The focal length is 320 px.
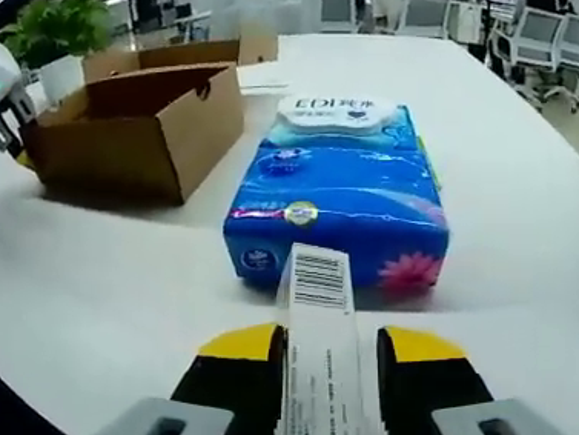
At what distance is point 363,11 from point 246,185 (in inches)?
116.90

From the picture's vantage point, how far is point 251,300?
0.215m

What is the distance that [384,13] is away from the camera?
7.286ft

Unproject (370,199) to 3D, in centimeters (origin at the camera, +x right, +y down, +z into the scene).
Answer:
(4.8, -1.1, 18.9)

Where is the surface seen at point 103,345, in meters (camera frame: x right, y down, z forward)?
(-0.132, 0.093, 0.189)

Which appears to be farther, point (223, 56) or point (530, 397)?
point (223, 56)

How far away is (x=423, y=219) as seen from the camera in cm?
17.4

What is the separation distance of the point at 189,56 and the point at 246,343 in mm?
554

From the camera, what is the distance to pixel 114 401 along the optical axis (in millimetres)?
157

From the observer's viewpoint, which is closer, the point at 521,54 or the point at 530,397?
the point at 530,397

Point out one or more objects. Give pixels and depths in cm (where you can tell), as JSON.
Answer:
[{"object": "white bench", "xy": [111, 283], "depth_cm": 23.3}, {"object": "flat white carton", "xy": [321, 394]}, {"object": "blue tissue pack", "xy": [341, 192], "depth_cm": 19.6}]

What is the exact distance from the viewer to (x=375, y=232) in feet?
0.579

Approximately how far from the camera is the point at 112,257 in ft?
0.835

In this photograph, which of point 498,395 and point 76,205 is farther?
point 76,205

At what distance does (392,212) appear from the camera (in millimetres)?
179

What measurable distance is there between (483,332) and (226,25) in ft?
4.313

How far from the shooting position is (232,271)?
23.6 centimetres

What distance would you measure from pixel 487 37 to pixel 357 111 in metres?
3.582
